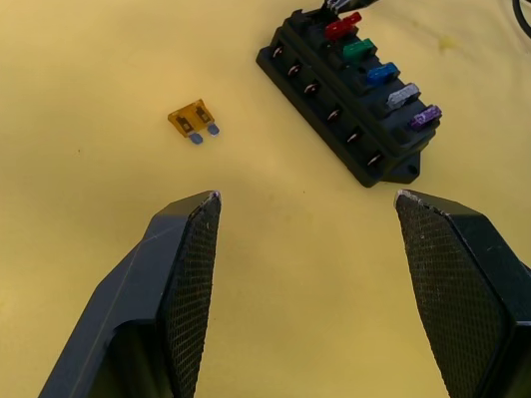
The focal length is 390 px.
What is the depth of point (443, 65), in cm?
25.5
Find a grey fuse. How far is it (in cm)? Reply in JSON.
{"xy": [404, 97], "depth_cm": 18.0}
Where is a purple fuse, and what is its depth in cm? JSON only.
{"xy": [423, 118], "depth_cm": 17.7}
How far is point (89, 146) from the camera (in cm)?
15.0
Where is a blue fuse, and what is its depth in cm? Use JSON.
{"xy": [383, 73], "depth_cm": 18.2}
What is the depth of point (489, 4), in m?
0.31
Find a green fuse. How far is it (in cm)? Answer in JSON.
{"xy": [357, 50], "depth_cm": 18.2}
